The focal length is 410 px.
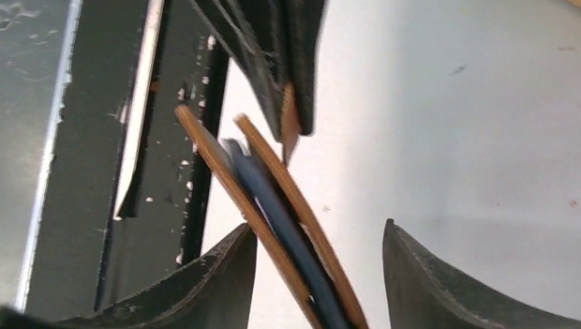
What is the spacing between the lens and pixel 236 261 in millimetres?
120

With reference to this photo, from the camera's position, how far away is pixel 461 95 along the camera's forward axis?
0.891 feet

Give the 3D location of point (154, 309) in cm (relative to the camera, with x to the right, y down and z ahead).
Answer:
(-2.5, 2.7, 7.6)

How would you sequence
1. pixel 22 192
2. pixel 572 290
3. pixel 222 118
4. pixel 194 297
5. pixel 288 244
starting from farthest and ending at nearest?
pixel 22 192 → pixel 222 118 → pixel 572 290 → pixel 288 244 → pixel 194 297

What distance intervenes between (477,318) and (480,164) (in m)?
0.218

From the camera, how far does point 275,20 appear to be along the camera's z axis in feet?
0.415

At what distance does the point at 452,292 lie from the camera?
82 millimetres

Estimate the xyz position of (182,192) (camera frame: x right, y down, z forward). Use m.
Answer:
(-0.079, 0.021, 0.305)

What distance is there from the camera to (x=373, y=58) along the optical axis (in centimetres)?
29.0

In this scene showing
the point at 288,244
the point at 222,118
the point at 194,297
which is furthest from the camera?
the point at 222,118

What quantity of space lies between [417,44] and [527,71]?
0.250 ft

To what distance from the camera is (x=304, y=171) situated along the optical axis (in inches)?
11.36

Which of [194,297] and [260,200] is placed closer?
[194,297]

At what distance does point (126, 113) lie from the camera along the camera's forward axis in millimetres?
323

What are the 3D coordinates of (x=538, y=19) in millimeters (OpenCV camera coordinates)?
(170, -100, 268)

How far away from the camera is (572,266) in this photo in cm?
23.8

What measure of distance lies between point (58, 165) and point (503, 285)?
0.337 metres

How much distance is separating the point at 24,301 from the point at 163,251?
0.389 ft

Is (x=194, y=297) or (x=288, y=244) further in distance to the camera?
(x=288, y=244)

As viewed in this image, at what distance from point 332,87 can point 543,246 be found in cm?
17.8

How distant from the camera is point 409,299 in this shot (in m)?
0.113

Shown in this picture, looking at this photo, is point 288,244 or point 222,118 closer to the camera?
point 288,244

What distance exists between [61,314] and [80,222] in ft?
0.228
